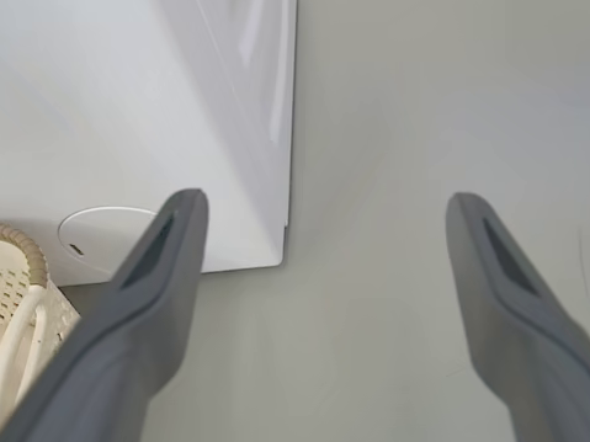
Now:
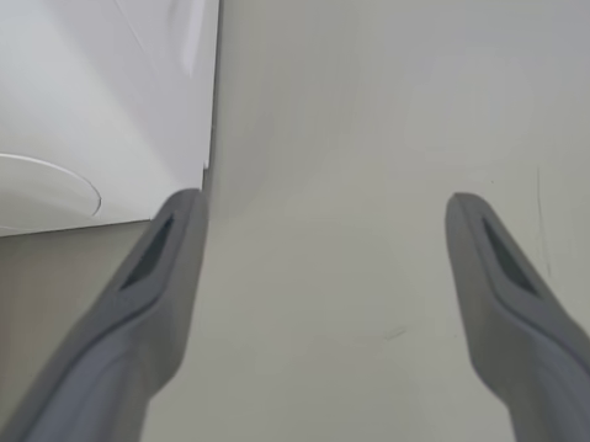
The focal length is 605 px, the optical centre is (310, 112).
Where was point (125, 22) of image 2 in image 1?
[236, 103]
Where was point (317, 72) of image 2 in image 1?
[380, 145]
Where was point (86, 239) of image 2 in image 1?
hidden
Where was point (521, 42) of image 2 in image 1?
[562, 122]
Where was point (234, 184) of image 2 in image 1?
[310, 242]
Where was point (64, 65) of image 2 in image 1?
[194, 136]
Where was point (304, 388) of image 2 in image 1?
[376, 422]
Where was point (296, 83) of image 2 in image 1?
[362, 155]
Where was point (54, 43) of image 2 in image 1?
[190, 119]
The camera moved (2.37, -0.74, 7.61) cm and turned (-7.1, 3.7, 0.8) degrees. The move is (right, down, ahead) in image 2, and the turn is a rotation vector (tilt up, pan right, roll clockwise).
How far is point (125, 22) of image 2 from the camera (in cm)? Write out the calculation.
Match in image 1: (236, 103)
Lens distortion: small
Corrected for the turn = (236, 103) rotated by (7.1, -3.7, -0.8) degrees = (194, 28)
Parallax in x = 194 - 125 = 69 px
Pixels from centre = 194 - 310 = -116 px
Depth = (focal length · move right - pixels from centre · move ahead) / parallax = (605 · 2.37 - (-116) · 7.61) / 69 = (1433.85 - (-882.76)) / 69 = 2316.61 / 69 = 33.6 cm
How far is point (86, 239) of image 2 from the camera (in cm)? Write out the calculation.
Match in image 1: hidden, so can't triangulate
Depth ≈ 45.6 cm
